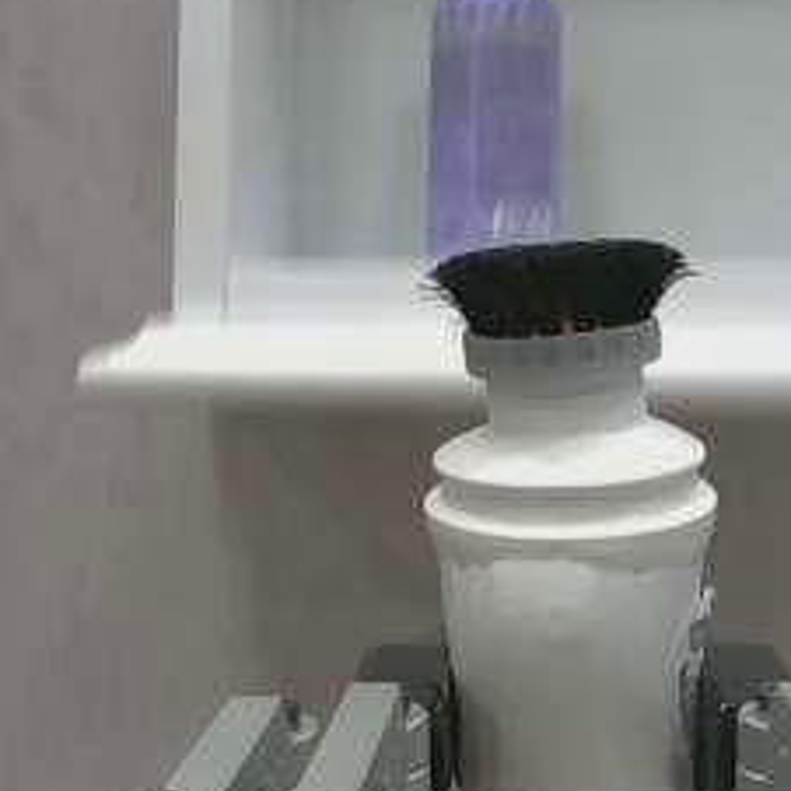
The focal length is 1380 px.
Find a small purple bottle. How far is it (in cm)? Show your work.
Location: (498, 33)
Opposite edges: (432, 84), (561, 84)
Size in pixels = 561 − 432 = 129 px
Physical size ≈ 4.4 cm
Distance = focal length × physical size ÷ size in pixels = 1380 × 4.4 ÷ 129 = 47.1 cm
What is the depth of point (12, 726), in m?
0.546
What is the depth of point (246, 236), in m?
0.469
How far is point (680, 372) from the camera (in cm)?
42.2
